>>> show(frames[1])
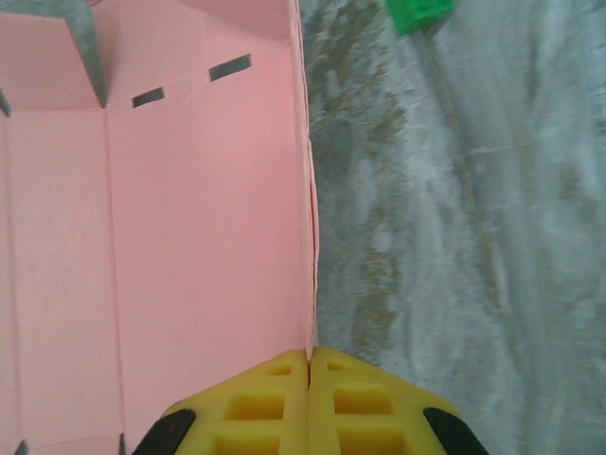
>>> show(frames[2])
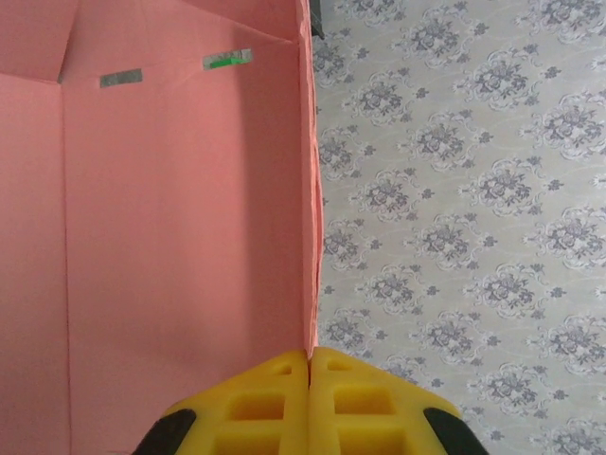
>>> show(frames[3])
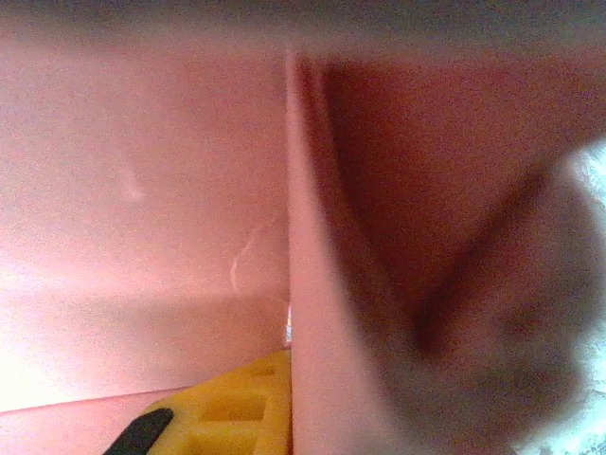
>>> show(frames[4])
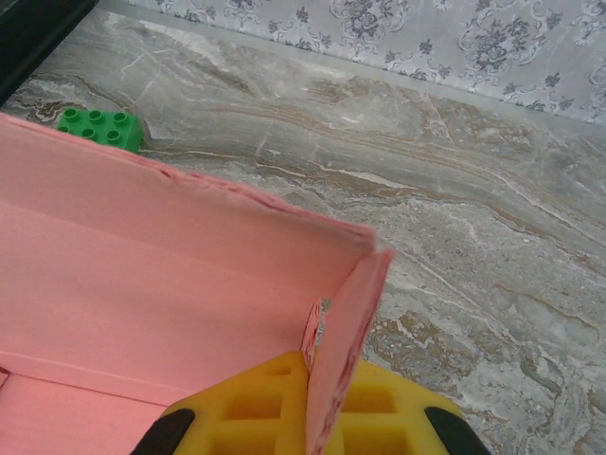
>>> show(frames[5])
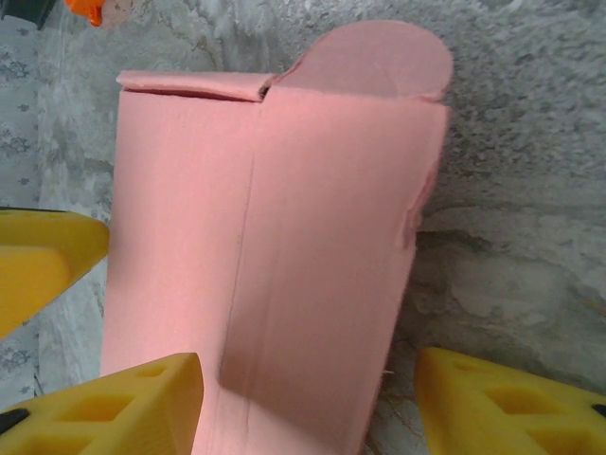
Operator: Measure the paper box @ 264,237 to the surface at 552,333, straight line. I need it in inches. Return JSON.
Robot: {"value_in": 2.6}
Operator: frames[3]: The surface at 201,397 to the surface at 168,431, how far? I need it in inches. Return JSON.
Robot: {"value_in": 0.4}
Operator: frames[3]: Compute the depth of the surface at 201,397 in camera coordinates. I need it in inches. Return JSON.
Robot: {"value_in": 2.8}
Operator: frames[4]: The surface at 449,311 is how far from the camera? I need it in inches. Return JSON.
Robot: {"value_in": 9.0}
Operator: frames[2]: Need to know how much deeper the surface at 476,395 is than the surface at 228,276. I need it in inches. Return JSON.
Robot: {"value_in": 11.2}
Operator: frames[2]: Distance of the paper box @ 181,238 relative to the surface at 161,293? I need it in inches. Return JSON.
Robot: {"value_in": 1.0}
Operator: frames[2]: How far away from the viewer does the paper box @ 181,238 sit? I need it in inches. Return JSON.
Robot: {"value_in": 6.1}
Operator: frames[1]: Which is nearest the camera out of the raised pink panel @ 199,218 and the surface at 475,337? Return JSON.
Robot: {"value": "raised pink panel @ 199,218"}
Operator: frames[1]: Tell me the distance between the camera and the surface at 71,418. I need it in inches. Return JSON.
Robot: {"value_in": 6.4}
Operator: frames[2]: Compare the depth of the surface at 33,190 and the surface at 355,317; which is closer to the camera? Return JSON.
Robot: {"value": "surface at 33,190"}
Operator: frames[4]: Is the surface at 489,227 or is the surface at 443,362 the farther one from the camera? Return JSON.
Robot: {"value": "surface at 489,227"}
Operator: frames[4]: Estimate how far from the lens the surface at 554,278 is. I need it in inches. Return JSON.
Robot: {"value_in": 9.7}
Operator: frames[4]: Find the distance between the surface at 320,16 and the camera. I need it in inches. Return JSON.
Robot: {"value_in": 13.0}
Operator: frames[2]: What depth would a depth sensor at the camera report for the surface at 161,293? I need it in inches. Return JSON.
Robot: {"value_in": 6.3}
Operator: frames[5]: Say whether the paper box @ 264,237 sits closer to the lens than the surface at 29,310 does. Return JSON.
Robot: {"value": true}
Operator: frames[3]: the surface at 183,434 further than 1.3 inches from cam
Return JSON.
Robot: {"value": true}
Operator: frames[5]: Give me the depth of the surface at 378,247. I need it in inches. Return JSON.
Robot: {"value_in": 2.7}
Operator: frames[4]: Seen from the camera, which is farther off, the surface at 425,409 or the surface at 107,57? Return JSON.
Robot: {"value": "surface at 107,57"}
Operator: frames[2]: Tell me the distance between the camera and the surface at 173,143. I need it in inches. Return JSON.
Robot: {"value_in": 6.0}
